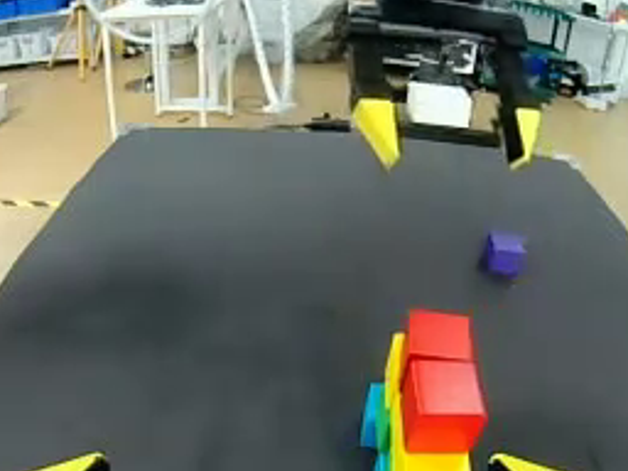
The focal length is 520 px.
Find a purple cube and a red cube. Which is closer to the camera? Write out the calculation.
Purple cube: pixel (506, 248), depth ≈ 46.7 cm
Red cube: pixel (440, 396), depth ≈ 20.7 cm
Compare the depths: 20.7 < 46.7
Closer to the camera: red cube
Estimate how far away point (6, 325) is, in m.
0.381
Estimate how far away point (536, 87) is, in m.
3.772
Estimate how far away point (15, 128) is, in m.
2.699
